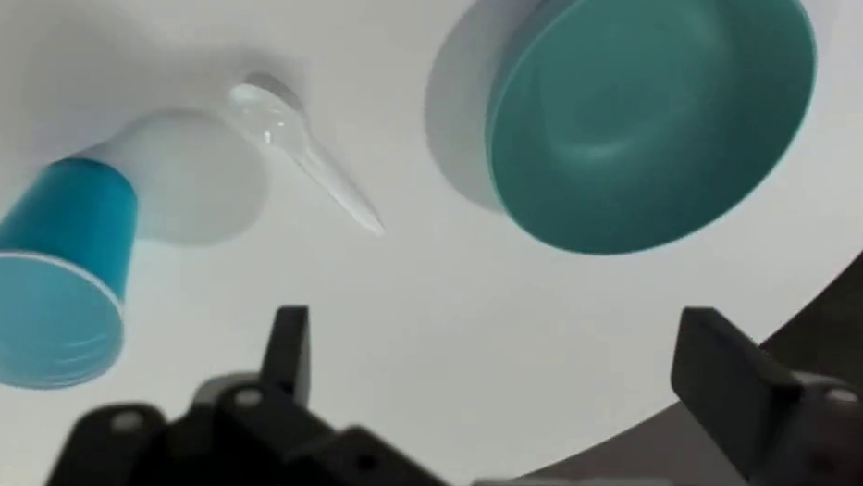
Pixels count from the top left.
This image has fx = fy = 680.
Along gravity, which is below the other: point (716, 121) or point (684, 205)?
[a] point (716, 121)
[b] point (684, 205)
[a] point (716, 121)
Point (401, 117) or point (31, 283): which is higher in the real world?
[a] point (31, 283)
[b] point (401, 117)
[a] point (31, 283)
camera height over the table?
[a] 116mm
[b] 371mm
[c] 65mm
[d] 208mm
[b] 371mm
